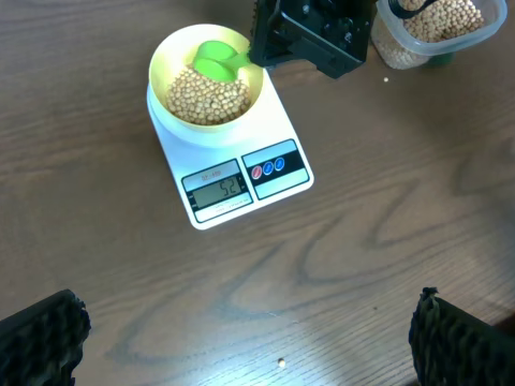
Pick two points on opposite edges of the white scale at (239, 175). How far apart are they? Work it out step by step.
Real span ≈ 15.0 cm
Edges: (167, 161), (286, 115)
Apparent span = √((286 - 167)² + (161 - 115)²) = 128 px
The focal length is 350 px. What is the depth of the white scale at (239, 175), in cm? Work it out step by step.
Depth = focal length × real span / apparent span = 350 × 15.0 / 128 = 41.0 cm
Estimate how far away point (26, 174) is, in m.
0.39
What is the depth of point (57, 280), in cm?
36.7
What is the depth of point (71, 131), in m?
0.41
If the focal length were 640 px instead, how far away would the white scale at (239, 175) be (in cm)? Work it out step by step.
Depth = focal length × real span / apparent span = 640 × 15.0 / 128 = 75.0 cm
